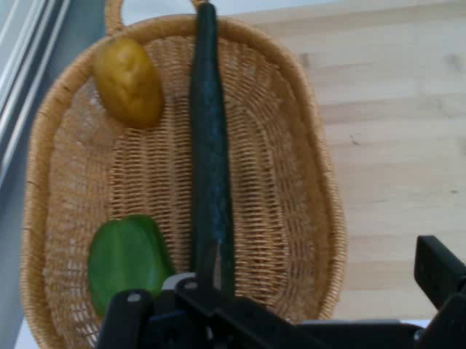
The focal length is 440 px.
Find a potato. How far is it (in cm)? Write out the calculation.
Position in the image: (127, 78)
Edges: (112, 41), (146, 127)
Apparent span = √((146 − 112)² + (127 − 41)²) = 92 px
Actual span ≈ 9.0 cm
Distance = focal length × actual span ÷ apparent span = 440 × 9.0 ÷ 92 = 43.0 cm
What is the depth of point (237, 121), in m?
0.46
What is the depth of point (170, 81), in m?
0.49
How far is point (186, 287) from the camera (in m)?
0.13
